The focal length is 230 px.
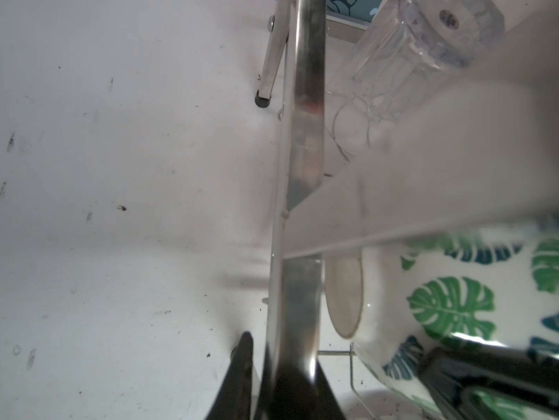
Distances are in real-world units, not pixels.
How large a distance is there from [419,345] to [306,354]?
0.176 feet

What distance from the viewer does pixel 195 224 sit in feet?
0.672

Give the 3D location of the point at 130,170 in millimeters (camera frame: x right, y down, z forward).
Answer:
(-130, -32, 200)

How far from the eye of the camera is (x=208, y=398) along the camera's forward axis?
0.182 metres

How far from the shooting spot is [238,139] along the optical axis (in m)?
0.231

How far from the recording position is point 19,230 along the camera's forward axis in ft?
0.561

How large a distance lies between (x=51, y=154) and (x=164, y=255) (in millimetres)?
121

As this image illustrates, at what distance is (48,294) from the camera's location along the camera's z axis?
0.551 ft

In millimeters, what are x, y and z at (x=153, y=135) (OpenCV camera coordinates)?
(-116, -64, 211)

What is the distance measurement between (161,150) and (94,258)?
0.325ft

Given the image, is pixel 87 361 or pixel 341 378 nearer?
pixel 87 361

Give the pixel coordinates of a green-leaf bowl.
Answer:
[463, 309]

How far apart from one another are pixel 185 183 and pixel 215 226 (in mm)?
46

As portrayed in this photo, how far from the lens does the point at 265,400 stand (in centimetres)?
6.4

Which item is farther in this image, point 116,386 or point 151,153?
point 151,153

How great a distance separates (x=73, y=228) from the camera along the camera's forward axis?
0.592 ft

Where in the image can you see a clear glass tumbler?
(409, 54)

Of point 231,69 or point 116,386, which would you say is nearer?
point 116,386

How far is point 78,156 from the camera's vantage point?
19.1cm
